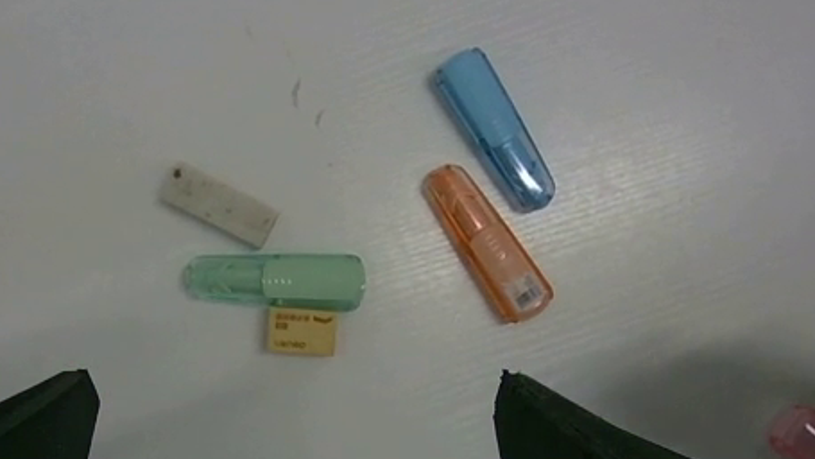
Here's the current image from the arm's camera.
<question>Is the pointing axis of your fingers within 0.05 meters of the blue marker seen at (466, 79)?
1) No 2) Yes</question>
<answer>1</answer>
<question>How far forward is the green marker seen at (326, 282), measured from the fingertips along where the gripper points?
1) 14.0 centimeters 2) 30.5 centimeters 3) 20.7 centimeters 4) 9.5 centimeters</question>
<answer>1</answer>
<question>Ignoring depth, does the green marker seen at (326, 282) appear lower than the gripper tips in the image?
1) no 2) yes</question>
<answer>1</answer>
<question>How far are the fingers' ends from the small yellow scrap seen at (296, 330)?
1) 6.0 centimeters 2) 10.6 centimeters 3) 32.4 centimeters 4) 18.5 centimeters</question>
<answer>4</answer>
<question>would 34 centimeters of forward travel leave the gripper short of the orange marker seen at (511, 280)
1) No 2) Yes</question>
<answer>1</answer>
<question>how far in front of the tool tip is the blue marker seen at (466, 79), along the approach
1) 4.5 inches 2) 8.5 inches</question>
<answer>2</answer>
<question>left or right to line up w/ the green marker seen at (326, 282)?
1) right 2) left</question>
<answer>1</answer>
